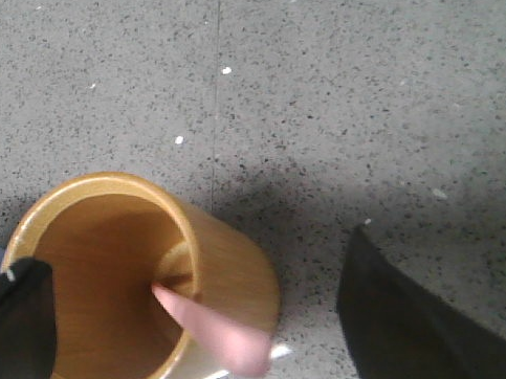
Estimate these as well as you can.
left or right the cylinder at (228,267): Right
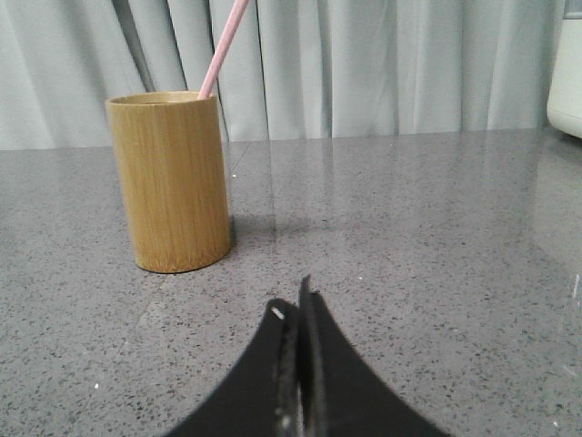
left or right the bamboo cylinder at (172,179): Left
